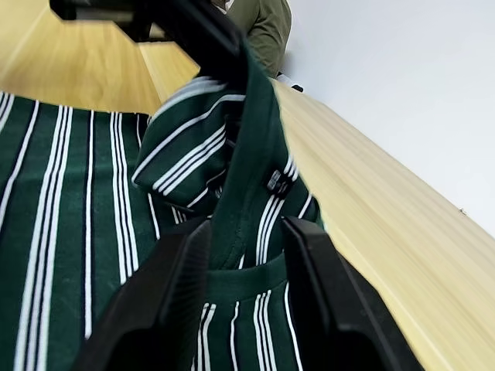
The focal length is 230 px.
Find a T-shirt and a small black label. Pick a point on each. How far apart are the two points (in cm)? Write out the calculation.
T-shirt: at (80, 228), depth ≈ 13.1 cm
Small black label: at (279, 183), depth ≈ 14.7 cm
Gap in the image plane ≈ 11.6 cm
Depth gap = 14.7 − 13.1 = 1.6 cm
Straight-line distance = √(gap in the image plane² + depth gap²) = √(11.6² + 1.6²) = 11.7 cm
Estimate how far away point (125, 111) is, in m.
0.248
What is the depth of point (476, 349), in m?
0.208
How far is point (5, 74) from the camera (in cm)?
20.1
